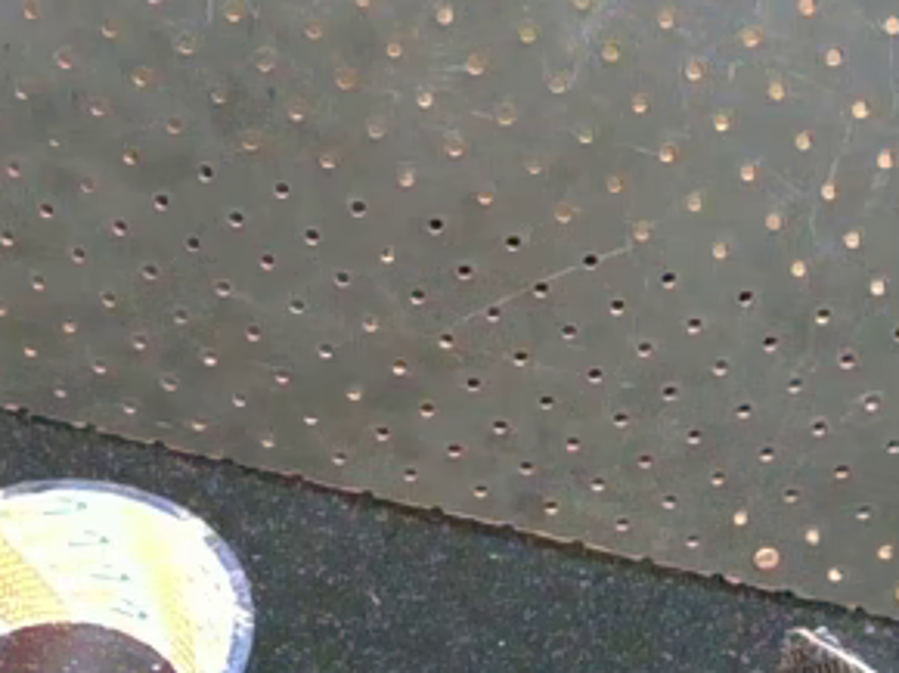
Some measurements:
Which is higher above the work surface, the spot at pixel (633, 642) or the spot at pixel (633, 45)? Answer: The one that's higher is the spot at pixel (633, 45).
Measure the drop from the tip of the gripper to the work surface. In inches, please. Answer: To bring its tips level with the work surface, the hand must descend 6.1 in.
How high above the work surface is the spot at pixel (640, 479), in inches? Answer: Relative to the work surface, the height of the spot at pixel (640, 479) is 1.3 in.
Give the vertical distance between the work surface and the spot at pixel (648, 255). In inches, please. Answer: Relative to the work surface, the height of the spot at pixel (648, 255) is 4.3 in.
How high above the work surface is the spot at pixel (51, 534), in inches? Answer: Measured up from the work surface, the spot at pixel (51, 534) is at 1.7 in.
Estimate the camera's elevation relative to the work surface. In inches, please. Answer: The lens's height over the work surface is 9.1 in.
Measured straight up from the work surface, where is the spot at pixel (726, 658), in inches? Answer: The spot at pixel (726, 658) is 0.0 in above the work surface.
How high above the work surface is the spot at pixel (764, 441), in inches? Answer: Relative to the work surface, the height of the spot at pixel (764, 441) is 2.3 in.
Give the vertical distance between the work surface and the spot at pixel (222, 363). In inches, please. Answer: Relative to the work surface, the height of the spot at pixel (222, 363) is 1.5 in.
